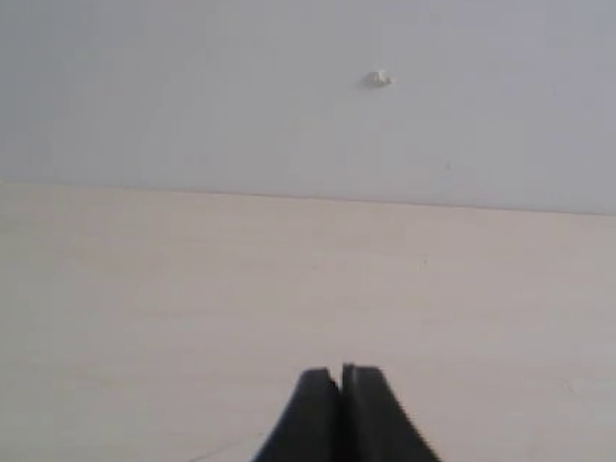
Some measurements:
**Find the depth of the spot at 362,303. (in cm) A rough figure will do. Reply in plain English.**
The distance from the camera to the spot at 362,303 is 56 cm.

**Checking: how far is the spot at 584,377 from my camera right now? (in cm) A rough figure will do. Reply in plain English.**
From the lens, the spot at 584,377 is about 50 cm away.

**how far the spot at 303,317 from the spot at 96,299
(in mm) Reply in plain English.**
The actual distance between the spot at 303,317 and the spot at 96,299 is close to 151 mm.

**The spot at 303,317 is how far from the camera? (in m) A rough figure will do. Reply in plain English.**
Measured from the camera, the spot at 303,317 is 0.54 m away.

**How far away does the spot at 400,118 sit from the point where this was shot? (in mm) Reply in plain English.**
The spot at 400,118 is at a depth of 714 mm.

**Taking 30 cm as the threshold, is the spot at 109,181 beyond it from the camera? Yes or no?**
Yes

